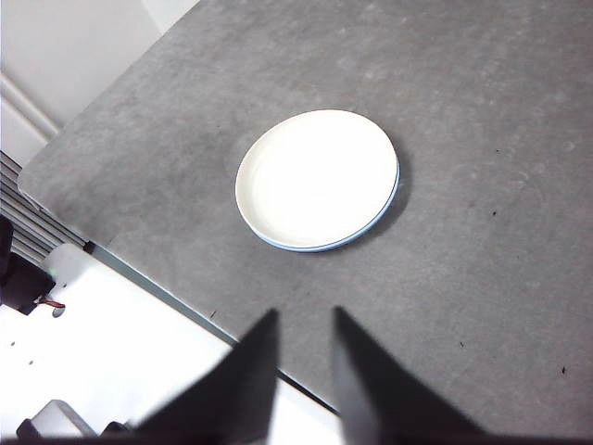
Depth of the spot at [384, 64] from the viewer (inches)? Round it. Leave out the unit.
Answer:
25
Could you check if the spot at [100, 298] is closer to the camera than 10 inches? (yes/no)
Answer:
no
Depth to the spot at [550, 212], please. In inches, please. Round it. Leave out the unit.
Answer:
17
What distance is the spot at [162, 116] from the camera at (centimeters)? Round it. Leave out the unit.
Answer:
73
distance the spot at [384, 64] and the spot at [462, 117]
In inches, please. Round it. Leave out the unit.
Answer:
7
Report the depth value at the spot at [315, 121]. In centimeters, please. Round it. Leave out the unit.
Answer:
57
